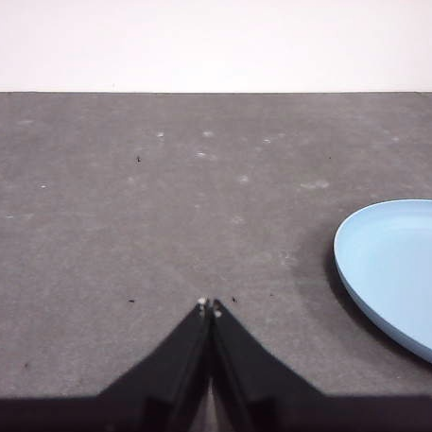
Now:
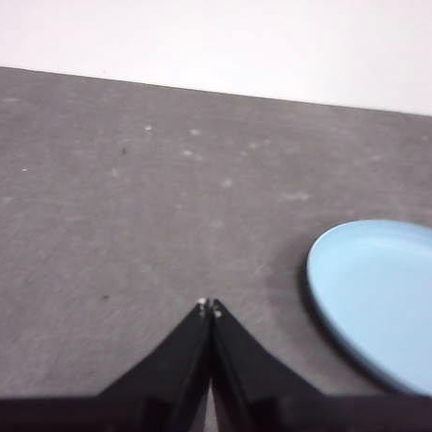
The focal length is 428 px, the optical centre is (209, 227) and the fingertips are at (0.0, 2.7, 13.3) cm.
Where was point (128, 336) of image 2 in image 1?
[156, 337]
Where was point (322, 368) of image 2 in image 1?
[361, 352]
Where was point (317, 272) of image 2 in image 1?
[343, 258]
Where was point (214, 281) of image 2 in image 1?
[238, 276]
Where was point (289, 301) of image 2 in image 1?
[319, 288]
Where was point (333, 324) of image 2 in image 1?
[366, 308]
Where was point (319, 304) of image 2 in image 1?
[349, 289]
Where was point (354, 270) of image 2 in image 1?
[383, 252]
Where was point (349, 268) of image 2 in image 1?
[377, 251]
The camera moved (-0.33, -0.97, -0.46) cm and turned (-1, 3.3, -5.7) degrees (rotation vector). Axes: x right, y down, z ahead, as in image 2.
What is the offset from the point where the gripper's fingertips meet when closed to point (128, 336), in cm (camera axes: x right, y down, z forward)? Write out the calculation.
Same point in image 1: (156, 337)
Lens distortion: small
Without the rotation = (156, 337) rotated by (1, -3.3, 5.7) degrees = (121, 323)
Disparity in y = 323 - 336 = -13 px
Pixels from centre = 323 - 227 = 96 px
Depth = (focal length × move down - pixels from centre × move ahead) / disparity = (428 × (-0.97) - 96 × (-0.46)) / (-13) = (-415.16 - (-44.16)) / (-13) = -371 / (-13) = 28.5 cm
Right of the camera = (x - centre x) × depth / focal length = (128 - 209) × 28.5 / 428 = -5.4 cm
Down from the camera = (y - centre y) × depth / focal length = (336 - 227) × 28.5 / 428 = 7.3 cm
Offset = (right, down, depth) - fingertips = (-5.4, 7.3, 28.5) - (0.0, 2.7, 13.3) = (-5.4, 4.6, 15.2) cm
Is that point where the fingertips would close? no
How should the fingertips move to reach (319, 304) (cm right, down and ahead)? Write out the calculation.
Same point in image 1: (349, 289)
Lens distortion: small, but the parallax is too slight for a reliable depth
Depth by eye ≈ 31.2 cm
Right of the camera = (x - centre x) × depth / focal length = (319 - 209) × 31.2 / 428 = 8.0 cm
Down from the camera = (y - centre y) × depth / focal length = (304 - 227) × 31.2 / 428 = 5.6 cm
Offset = (right, down, depth) - fingertips = (8.0, 5.6, 31.2) - (0.0, 2.7, 13.3) = (8.0, 2.9, 17.9) cm
Is that point where the fingertips would close? no
